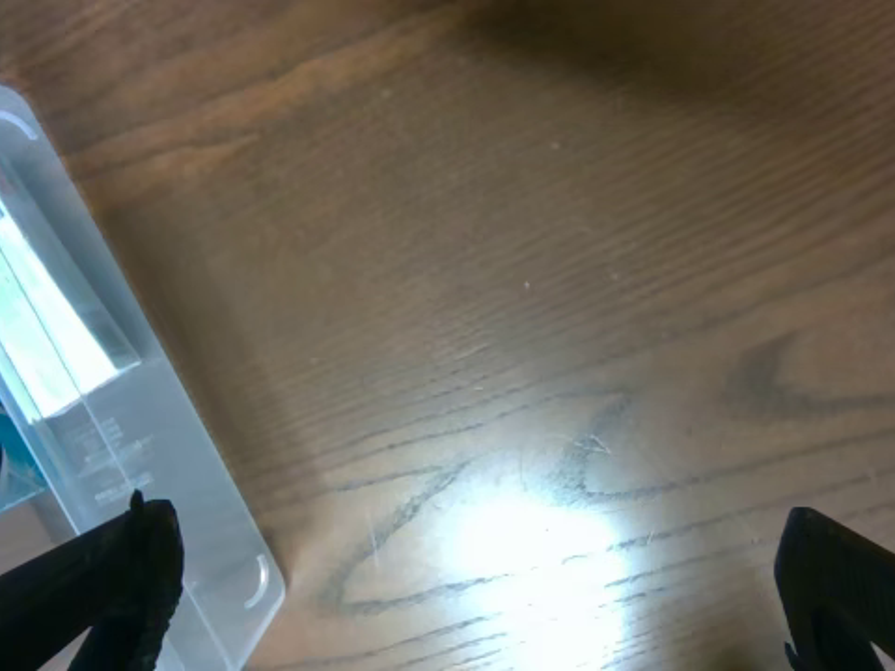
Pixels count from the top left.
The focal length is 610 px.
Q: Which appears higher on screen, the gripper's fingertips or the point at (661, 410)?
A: the point at (661, 410)
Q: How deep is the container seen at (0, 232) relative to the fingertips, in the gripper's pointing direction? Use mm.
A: 191
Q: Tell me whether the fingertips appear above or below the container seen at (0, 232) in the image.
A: below
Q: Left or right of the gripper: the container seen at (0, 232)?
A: left
